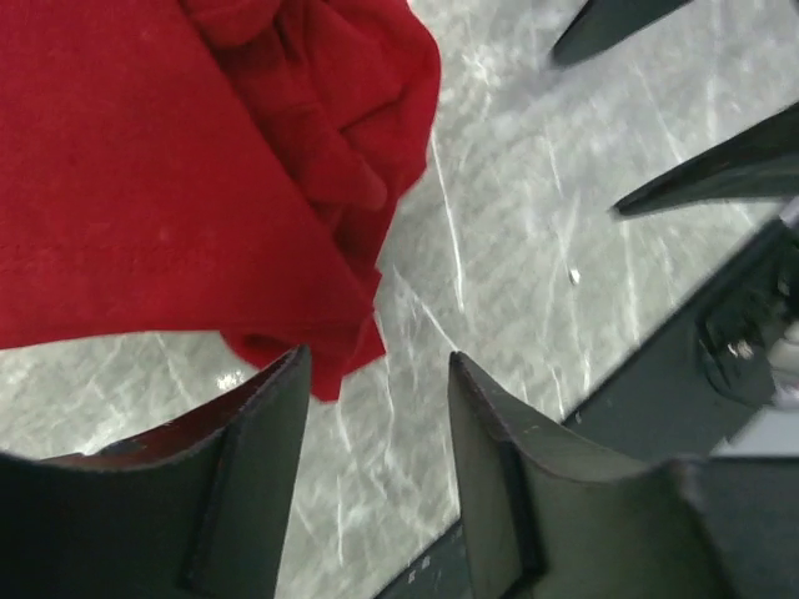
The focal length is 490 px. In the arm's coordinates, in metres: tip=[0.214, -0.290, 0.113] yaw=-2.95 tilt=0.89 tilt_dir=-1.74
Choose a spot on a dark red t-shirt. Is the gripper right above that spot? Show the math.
Dark red t-shirt: pixel (150, 162)
Spot straight below the gripper: (332, 338)
Error right in the picture: about -0.063 m
Error up in the picture: about 0.058 m
Picture right, in the arm's axes = (cos(yaw), sin(yaw)) = (cos(-2.95), sin(-2.95)) = (-0.982, -0.190)
Picture up, in the arm's axes = (-sin(yaw), cos(yaw)) = (0.190, -0.982)
Move = error right * picture right + error up * picture up = -0.063 * (-0.982, -0.190) + 0.058 * (0.190, -0.982) = (0.073, -0.045) m
Target = tip + move = (0.214, -0.290) + (0.073, -0.045) = (0.287, -0.335) m
Length of the move = sqrt(0.073^2 + (-0.045)^2) = 0.086 m
Lined up (within 0.02 m)? 0.086 >= 0.02, so no
